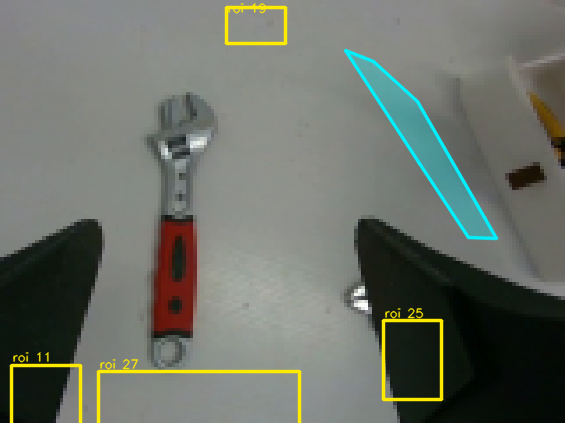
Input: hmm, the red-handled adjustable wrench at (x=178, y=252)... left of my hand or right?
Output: left
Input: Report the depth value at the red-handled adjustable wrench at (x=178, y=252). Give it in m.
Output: 0.378
